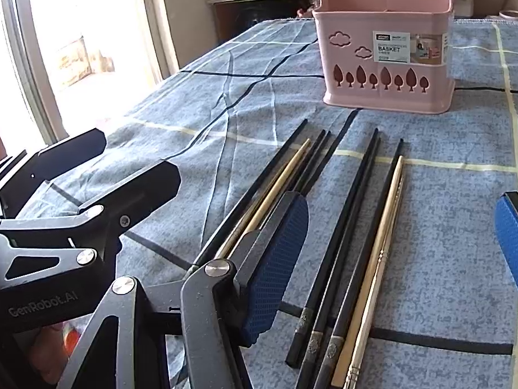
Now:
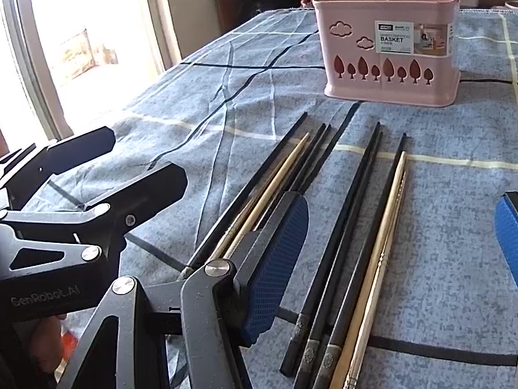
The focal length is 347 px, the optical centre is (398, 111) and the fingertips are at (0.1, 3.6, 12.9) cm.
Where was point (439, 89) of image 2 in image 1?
[434, 96]
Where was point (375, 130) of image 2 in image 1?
[373, 135]
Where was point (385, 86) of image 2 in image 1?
[382, 94]
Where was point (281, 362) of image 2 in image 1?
[286, 354]
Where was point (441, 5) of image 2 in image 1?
[436, 16]
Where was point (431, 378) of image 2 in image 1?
[429, 367]
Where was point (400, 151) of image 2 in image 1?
[397, 155]
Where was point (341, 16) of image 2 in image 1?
[340, 26]
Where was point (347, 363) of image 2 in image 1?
[350, 354]
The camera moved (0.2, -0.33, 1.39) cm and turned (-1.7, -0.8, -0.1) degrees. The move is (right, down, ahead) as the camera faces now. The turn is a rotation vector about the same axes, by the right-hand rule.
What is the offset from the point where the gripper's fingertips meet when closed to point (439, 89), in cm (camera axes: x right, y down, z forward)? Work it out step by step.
Match in image 1: (434, 96)
Lens distortion: small
Without the rotation = (434, 96) rotated by (1.7, 0.8, 0.1) degrees = (439, 86)
Parallax in y = 86 - 89 = -3 px, too small to triangulate
Estimated depth ≈ 35.5 cm
Right of the camera = (x - centre x) · depth / focal length = (439 - 398) · 35.5 / 347 = 4.2 cm
Down from the camera = (y - centre y) · depth / focal length = (89 - 111) · 35.5 / 347 = -2.3 cm
From the fingertips = (right, down, depth) - fingertips = (4.2, -2.3, 35.5) - (0.1, 3.6, 12.9) = (4.1, -5.9, 22.6) cm
Between the fingers? no
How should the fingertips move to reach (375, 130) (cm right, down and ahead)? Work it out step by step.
Match in image 1: (373, 135)
Lens distortion: small
Without the rotation = (373, 135) rotated by (1.7, 0.8, 0.1) degrees = (378, 125)
Parallax in y = 125 - 130 = -5 px, too small to triangulate
Estimated depth ≈ 32.0 cm
Right of the camera = (x - centre x) · depth / focal length = (375 - 398) · 32.0 / 347 = -2.1 cm
Down from the camera = (y - centre y) · depth / focal length = (130 - 111) · 32.0 / 347 = 1.8 cm
From the fingertips = (right, down, depth) - fingertips = (-2.1, 1.8, 32.0) - (0.1, 3.6, 12.9) = (-2.2, -1.8, 19.1) cm
Between the fingers? no
